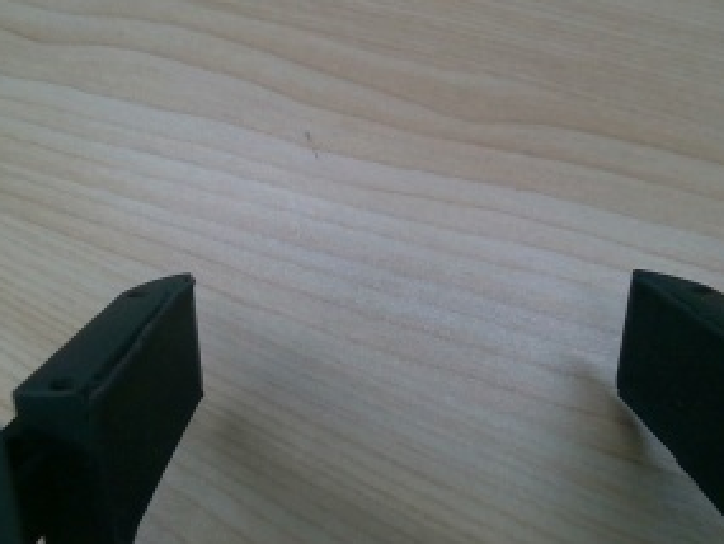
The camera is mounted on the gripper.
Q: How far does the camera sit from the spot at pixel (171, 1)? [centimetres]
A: Seen from the camera, the spot at pixel (171, 1) lies at a depth of 17.4cm.
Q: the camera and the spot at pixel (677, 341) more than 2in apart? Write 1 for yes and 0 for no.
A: 1
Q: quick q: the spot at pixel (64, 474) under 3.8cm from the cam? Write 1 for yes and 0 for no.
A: 0
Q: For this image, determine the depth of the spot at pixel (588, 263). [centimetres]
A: The depth of the spot at pixel (588, 263) is 12.1cm.
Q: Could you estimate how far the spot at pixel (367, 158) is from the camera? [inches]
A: From the lens, the spot at pixel (367, 158) is about 5.4in away.
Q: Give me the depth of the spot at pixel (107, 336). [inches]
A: Relative to the camera, the spot at pixel (107, 336) sits at a depth of 2.8in.
